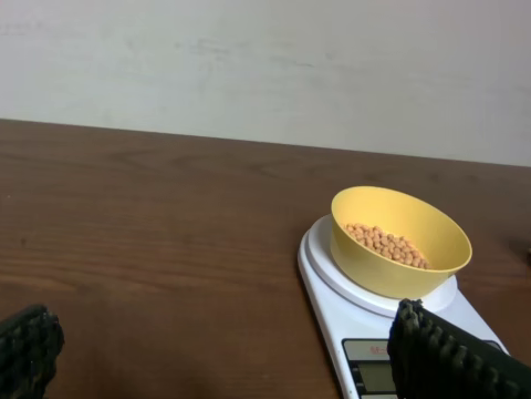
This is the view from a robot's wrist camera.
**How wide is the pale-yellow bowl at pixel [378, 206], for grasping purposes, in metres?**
0.110 metres

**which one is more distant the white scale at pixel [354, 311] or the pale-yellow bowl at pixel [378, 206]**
the pale-yellow bowl

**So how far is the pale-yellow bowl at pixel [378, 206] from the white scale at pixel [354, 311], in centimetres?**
12.0 centimetres

